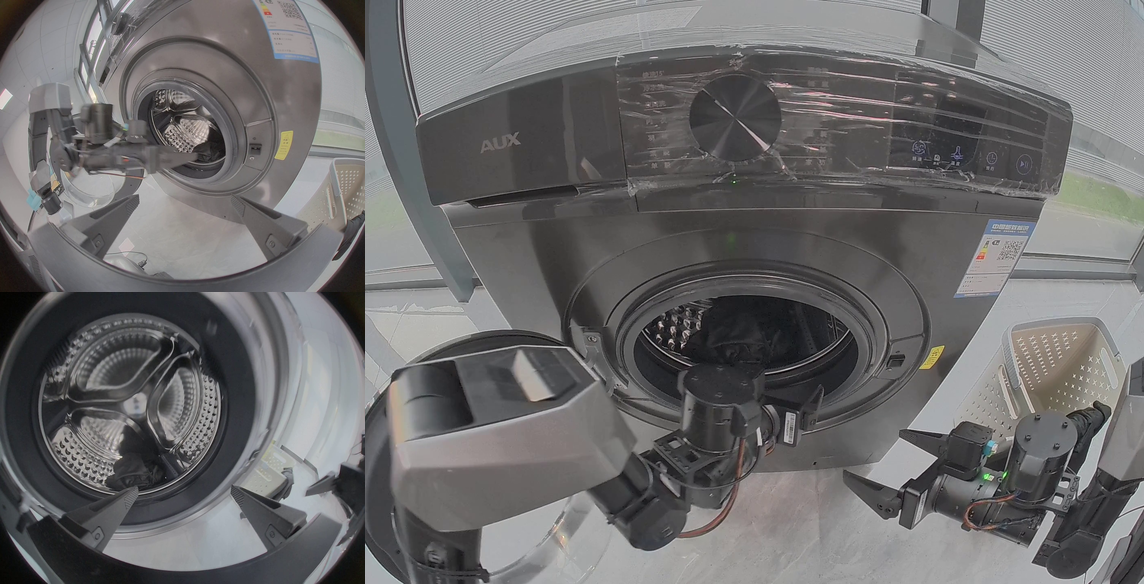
(1) How far is the steel drum at (171, 402) located from the spot at (251, 414)? Round it.
Solution: around 0.30 m
(2) How far is the steel drum at (171, 402) from where the picture was taken? Round it.
Solution: around 0.36 m
(3) Tell me the distance from the camera to the spot at (121, 497). Round it.
Solution: around 0.07 m
(4) Would you say the spot at (105, 429) or the spot at (225, 438) is farther from the camera?
Solution: the spot at (105, 429)
(5) How far does the camera sit from the spot at (143, 472)? Round it.
Solution: around 0.27 m
(6) distance from camera to the spot at (251, 414)? Round it.
Solution: around 0.10 m
(7) Ranking the spot at (116, 396) and the spot at (246, 423) by distance from the camera, which comes out farther?
Solution: the spot at (116, 396)
(8) What is the true 3D distance from the spot at (116, 396) to the spot at (105, 429)? Round it.
Solution: around 0.13 m
